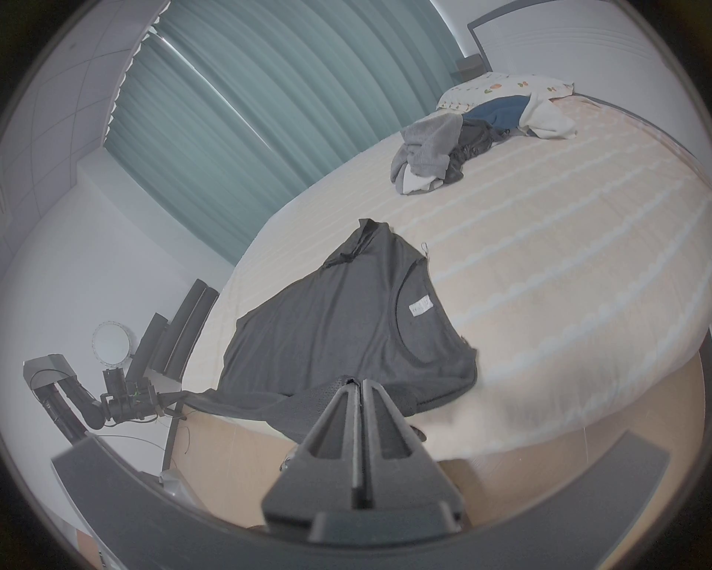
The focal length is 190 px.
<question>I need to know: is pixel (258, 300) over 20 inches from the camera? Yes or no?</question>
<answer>yes</answer>
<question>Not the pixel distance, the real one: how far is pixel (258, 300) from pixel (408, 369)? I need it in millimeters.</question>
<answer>573</answer>
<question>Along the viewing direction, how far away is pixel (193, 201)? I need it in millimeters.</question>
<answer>1601</answer>
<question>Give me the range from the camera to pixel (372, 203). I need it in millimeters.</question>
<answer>548</answer>
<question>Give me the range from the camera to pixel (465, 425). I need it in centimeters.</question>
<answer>15.0</answer>
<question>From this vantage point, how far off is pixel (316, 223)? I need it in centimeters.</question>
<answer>72.0</answer>
